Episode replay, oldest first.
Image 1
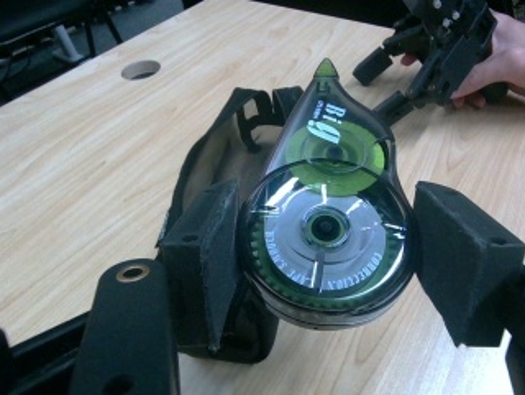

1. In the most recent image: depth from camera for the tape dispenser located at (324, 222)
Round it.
The range from the camera to the tape dispenser located at (324, 222) is 9 cm.
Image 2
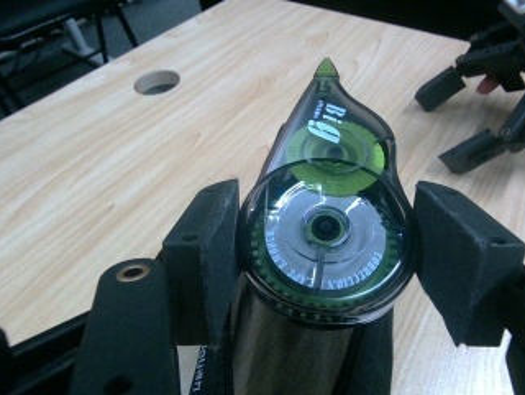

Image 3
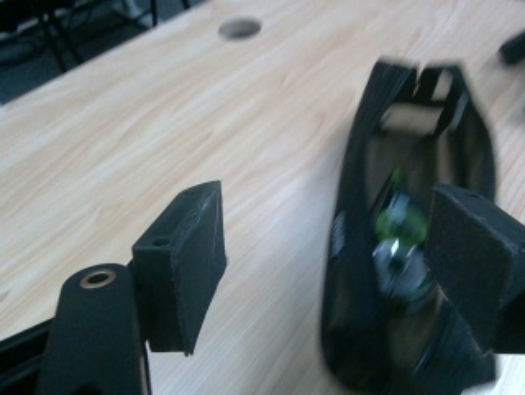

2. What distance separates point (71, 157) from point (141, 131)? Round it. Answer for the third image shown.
The distance separating point (71, 157) and point (141, 131) is roughly 6 cm.
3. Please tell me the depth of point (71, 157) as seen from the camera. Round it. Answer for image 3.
Point (71, 157) sits 31 cm from the camera.
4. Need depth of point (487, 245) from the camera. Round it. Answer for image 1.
Seen from the camera, point (487, 245) lies at a depth of 7 cm.
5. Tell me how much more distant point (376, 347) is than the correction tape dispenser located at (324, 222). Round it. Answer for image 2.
Behind the correction tape dispenser located at (324, 222), at a greater camera distance, sits point (376, 347), by 3 cm.
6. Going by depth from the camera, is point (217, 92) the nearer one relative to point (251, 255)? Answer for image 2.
No
